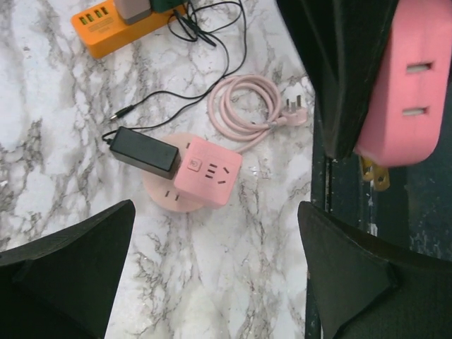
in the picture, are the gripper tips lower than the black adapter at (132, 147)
yes

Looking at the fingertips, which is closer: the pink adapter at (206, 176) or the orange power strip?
the pink adapter

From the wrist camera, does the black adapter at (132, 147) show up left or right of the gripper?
left

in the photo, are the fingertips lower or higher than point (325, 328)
higher

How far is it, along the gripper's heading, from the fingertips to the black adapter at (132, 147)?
131 millimetres

